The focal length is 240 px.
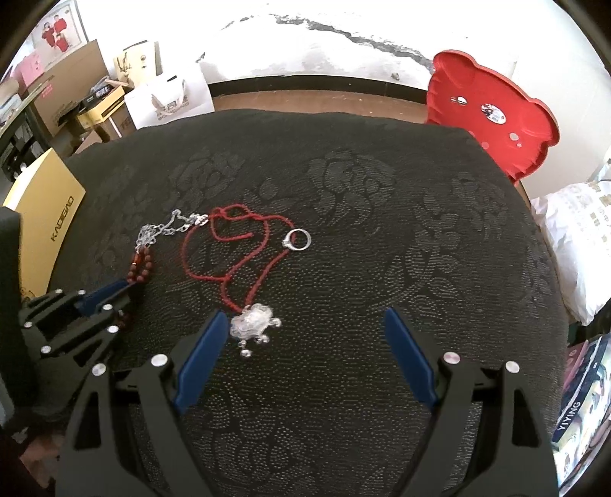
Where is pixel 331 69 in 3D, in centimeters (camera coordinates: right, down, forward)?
(14.3, -107.0, 107.5)

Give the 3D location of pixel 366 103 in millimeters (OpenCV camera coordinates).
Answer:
(341, -843, 1125)

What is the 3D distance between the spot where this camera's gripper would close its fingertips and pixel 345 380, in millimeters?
59

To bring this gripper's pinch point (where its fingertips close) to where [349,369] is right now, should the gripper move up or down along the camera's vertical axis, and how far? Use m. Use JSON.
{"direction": "down", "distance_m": 0.045}

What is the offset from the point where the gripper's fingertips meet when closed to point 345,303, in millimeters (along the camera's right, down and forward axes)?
(27, 2, 38)

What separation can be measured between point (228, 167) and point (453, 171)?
266 millimetres

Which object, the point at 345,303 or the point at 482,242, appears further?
the point at 482,242

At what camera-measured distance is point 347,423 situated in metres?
0.126

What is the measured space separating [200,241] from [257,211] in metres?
0.058

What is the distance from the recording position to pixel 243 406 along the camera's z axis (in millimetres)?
132

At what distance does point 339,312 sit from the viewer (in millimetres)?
164

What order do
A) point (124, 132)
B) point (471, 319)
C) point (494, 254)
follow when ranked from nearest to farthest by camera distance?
point (471, 319)
point (494, 254)
point (124, 132)

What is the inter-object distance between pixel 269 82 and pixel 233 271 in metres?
1.452

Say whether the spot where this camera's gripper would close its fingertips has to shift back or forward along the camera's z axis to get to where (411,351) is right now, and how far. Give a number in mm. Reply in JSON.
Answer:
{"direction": "back", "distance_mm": 50}

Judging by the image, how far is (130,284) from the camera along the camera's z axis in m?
0.154

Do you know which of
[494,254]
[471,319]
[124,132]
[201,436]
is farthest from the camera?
[124,132]

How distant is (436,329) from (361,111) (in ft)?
4.103

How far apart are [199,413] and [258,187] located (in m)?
0.206

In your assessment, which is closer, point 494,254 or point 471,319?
point 471,319

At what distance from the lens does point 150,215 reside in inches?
8.28

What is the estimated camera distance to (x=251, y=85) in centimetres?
117.6

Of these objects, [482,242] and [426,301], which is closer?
[426,301]

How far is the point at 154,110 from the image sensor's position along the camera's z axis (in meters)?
0.840

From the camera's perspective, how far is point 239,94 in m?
1.216

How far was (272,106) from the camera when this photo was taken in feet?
3.667

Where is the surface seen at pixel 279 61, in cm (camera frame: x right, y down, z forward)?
(-16.4, -111.6, 104.2)
